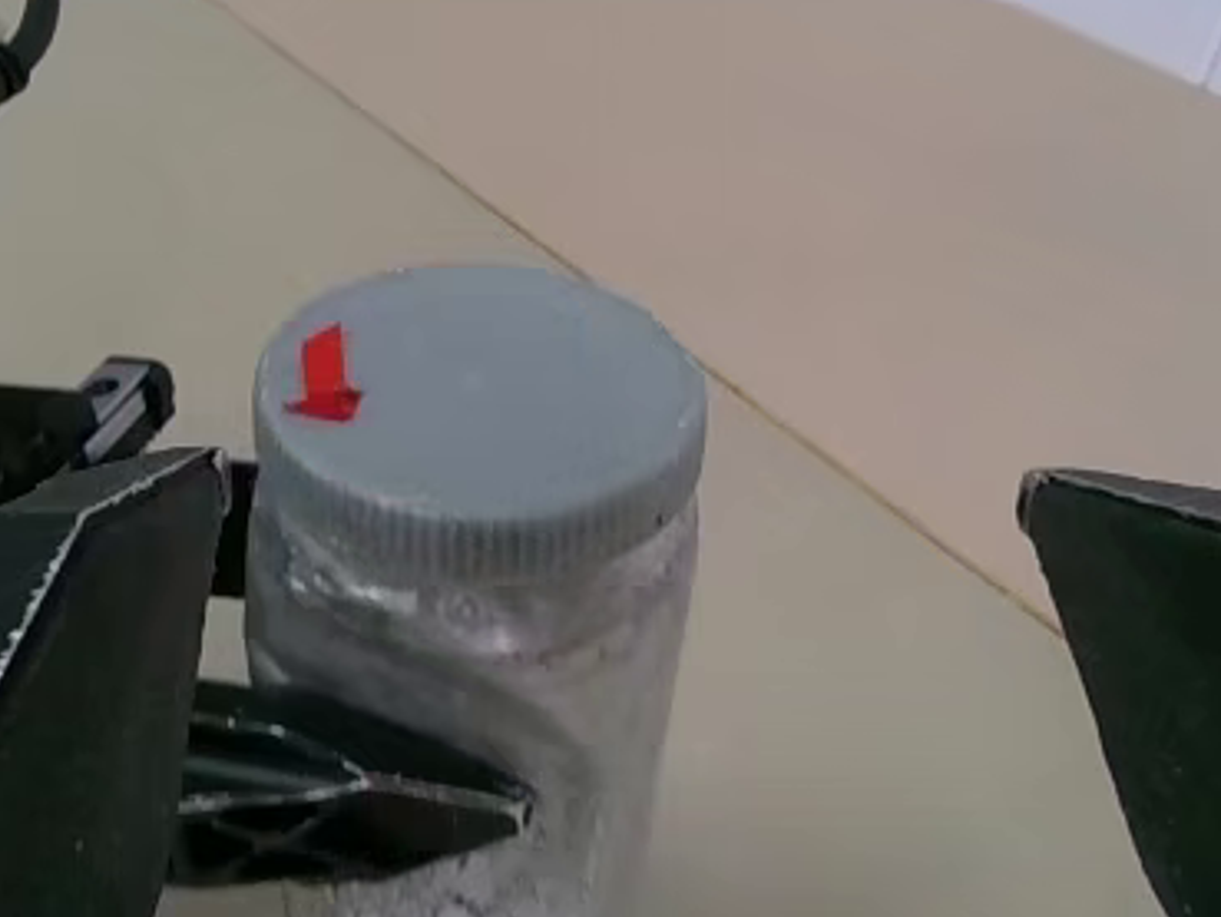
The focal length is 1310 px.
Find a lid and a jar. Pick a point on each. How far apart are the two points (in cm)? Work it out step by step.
Lid: pixel (461, 422), depth ≈ 13.9 cm
Jar: pixel (474, 524), depth ≈ 12.9 cm
Difference across the image ≈ 1.0 cm
Depth difference = 13.9 - 12.9 = 1.0 cm
Straight-line distance = √(difference across the image² + depth difference²) = √(1.0² + 1.0²) = 1.4 cm
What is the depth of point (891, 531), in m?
0.346
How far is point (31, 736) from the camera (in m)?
0.065
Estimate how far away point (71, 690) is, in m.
0.070
